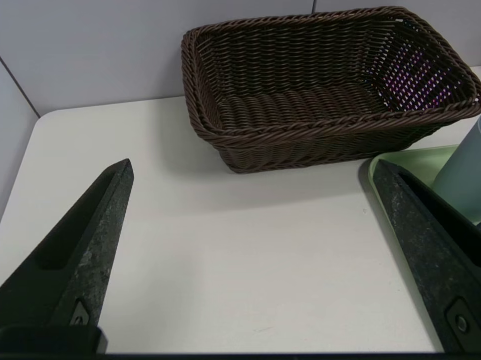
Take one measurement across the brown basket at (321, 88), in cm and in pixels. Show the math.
Real span ≈ 29.5 cm
Opposite edges: (186, 102), (471, 72)
Span in pixels = √((471 - 186)² + (102 - 72)²) = 287 px
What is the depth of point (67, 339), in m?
0.057
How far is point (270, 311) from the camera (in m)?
0.294
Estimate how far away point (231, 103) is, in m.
0.455
